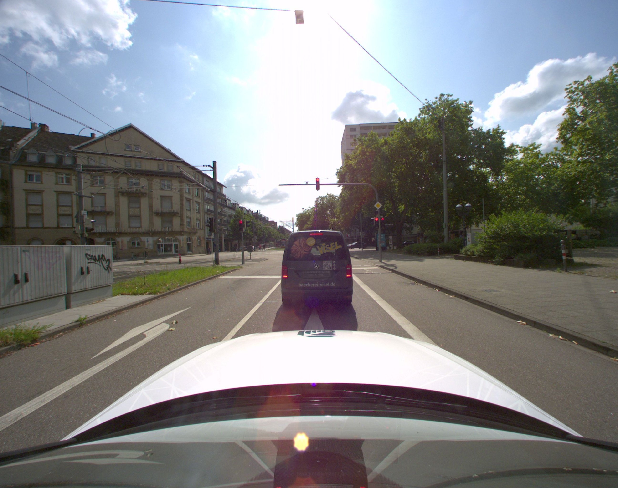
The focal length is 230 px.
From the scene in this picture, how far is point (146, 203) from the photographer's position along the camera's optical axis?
4311cm

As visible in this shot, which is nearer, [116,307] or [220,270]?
[116,307]

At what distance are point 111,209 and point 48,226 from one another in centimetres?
870

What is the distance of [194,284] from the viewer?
8418 mm

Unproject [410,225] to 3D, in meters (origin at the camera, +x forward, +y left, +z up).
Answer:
(79.37, -33.50, 5.71)

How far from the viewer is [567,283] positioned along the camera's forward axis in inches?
253

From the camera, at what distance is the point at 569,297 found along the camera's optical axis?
520 centimetres

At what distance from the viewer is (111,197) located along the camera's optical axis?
135 ft

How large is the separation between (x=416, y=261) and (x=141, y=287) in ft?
45.9

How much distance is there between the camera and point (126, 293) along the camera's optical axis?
670 centimetres

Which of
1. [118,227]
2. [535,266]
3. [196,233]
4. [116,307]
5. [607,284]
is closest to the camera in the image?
[116,307]

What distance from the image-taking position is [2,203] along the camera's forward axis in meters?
34.9

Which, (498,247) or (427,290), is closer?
(427,290)

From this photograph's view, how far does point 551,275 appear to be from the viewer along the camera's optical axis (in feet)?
25.0

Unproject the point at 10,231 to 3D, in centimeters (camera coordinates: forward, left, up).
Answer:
(3584, 4698, 167)

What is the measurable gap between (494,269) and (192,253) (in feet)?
167

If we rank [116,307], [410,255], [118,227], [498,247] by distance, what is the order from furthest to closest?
[118,227] → [410,255] → [498,247] → [116,307]

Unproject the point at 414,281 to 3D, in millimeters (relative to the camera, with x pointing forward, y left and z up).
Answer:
(8890, -3888, -1462)

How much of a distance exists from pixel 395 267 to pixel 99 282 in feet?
37.9

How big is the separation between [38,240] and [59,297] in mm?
50304

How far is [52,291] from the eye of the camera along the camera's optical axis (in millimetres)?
4886

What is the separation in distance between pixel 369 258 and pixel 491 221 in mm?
9227

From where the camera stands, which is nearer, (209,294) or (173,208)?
(209,294)
